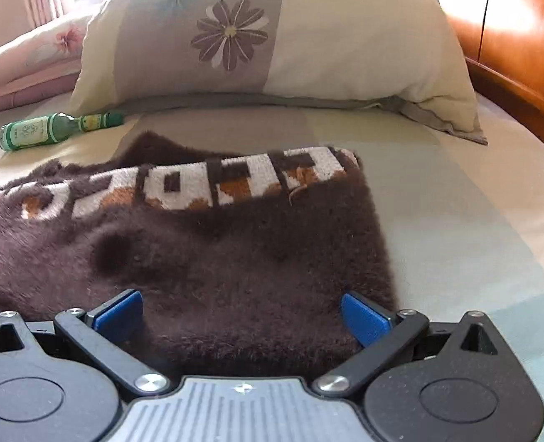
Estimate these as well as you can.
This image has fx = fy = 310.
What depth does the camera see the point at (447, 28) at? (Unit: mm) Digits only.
362

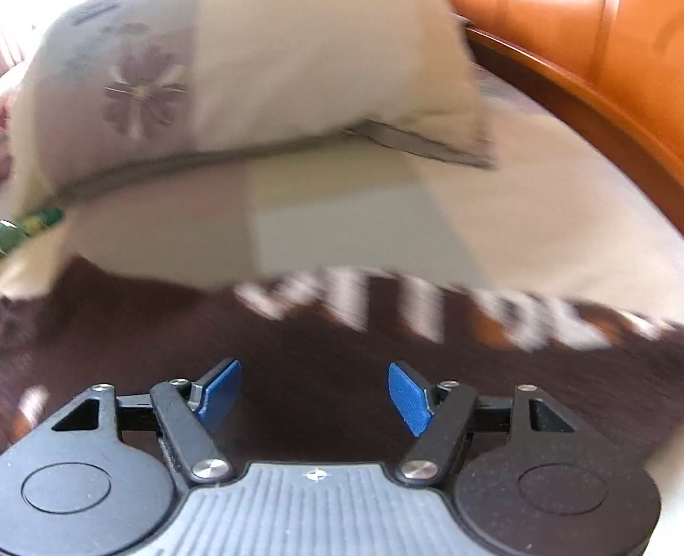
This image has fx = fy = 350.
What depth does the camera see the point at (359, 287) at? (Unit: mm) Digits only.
232

